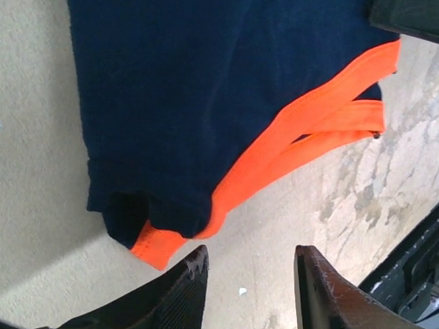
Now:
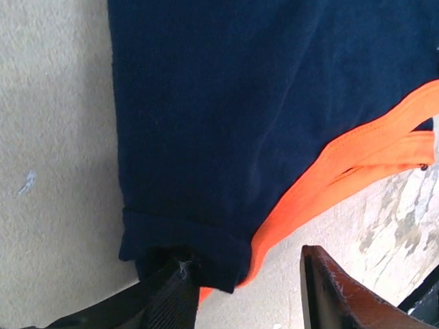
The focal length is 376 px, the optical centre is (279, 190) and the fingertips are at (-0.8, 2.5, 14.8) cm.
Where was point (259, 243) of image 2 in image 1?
[219, 198]
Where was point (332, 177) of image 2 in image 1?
[287, 142]
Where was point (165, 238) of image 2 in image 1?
[126, 182]
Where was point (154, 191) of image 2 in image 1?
[114, 144]
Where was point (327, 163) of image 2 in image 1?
[281, 126]
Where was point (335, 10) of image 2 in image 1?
out of view
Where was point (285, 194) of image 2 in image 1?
[242, 154]
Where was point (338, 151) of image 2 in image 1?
[291, 115]
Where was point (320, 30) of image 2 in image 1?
[265, 1]
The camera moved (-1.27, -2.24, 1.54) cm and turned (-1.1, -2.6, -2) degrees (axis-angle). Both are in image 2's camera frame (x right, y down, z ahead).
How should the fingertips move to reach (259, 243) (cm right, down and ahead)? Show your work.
In image 1: (219, 198)
Lens distortion: small
With the camera's turn undone = (219, 198) rotated by (1.1, 2.6, 2) degrees = (236, 189)
Disparity in y = 189 − 243 = -54 px
Pixels from centre = 189 − 190 = -1 px
Depth = (focal length × move down − pixels from centre × move ahead) / disparity = (376 × (-2.24) − (-1) × 1.54) / (-54) = (-842.24 − (-1.54)) / (-54) = -840.7 / (-54) = 15.6 cm
Right of the camera = (x − centre x) × depth / focal length = (259 − 279) × 15.6 / 376 = -0.8 cm
Down from the camera = (y − centre y) × depth / focal length = (243 − 190) × 15.6 / 376 = 2.2 cm
From the fingertips = (right, down, depth) − fingertips = (-0.8, 2.2, 15.6) − (-0.8, 2.5, 14.8) = (0.0, -0.3, 0.8) cm
Between the fingers? maybe
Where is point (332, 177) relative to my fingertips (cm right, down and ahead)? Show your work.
In image 1: (287, 142)
Lens distortion: small
With the camera's turn undone = (287, 142) rotated by (1.1, 2.6, 2) degrees = (306, 135)
Disparity in y = 135 − 177 = -42 px
Pixels from centre = 135 − 190 = -55 px
Depth = (focal length × move down − pixels from centre × move ahead) / disparity = (376 × (-2.24) − (-55) × 1.54) / (-42) = (-842.24 − (-84.7)) / (-42) = -757.54 / (-42) = 18.0 cm
Right of the camera = (x − centre x) × depth / focal length = (332 − 279) × 18.0 / 376 = 2.5 cm
Down from the camera = (y − centre y) × depth / focal length = (177 − 190) × 18.0 / 376 = -0.6 cm
From the fingertips = (right, down, depth) − fingertips = (2.5, -0.6, 18.0) − (-0.8, 2.5, 14.8) = (3.3, -3.1, 3.2) cm
Between the fingers? no
